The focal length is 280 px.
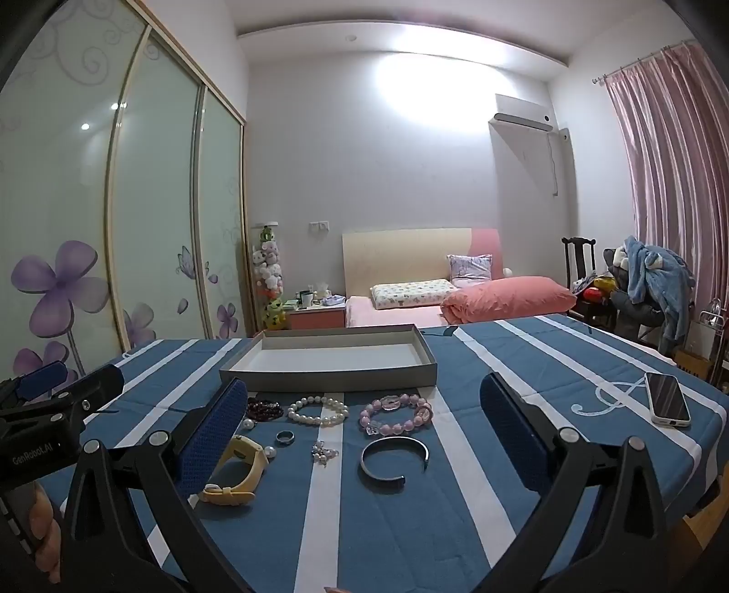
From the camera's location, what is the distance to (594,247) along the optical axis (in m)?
2.162

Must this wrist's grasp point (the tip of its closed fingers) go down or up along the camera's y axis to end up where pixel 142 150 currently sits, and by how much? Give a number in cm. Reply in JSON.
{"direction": "up", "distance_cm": 75.4}

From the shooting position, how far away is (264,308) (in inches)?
92.33

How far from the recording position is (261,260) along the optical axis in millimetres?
2241

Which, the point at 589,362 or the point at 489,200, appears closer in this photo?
the point at 589,362

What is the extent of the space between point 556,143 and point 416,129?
5.788 ft

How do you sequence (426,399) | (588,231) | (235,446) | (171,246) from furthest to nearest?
(588,231) → (171,246) → (426,399) → (235,446)

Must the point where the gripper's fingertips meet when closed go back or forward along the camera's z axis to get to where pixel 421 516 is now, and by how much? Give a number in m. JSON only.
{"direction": "forward", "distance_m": 0.038}

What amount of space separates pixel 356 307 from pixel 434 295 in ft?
1.934

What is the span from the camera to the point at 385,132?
231.2cm

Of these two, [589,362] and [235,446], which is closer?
[235,446]

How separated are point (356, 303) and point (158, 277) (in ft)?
4.844

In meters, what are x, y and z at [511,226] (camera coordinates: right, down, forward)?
(1.478, -0.699, 2.495)

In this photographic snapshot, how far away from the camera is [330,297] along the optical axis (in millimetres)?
2351

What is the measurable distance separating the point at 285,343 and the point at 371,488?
41.3 cm

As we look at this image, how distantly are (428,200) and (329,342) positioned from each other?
220.0 cm

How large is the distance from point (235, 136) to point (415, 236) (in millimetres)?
1893

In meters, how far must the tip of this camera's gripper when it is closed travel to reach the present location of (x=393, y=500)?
0.148

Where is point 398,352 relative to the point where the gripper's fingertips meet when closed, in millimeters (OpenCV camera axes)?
(63, 68, 387)

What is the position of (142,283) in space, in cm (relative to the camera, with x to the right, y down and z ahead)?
(-104.4, -5.7, 102.1)

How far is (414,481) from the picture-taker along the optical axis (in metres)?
0.208

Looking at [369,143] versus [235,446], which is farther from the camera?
[369,143]

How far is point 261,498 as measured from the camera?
18.8 centimetres

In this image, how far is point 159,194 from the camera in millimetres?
1130

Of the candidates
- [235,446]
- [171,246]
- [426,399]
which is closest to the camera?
[235,446]

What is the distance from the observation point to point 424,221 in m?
2.456

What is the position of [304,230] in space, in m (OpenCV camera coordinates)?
(-0.535, -0.587, 2.424)
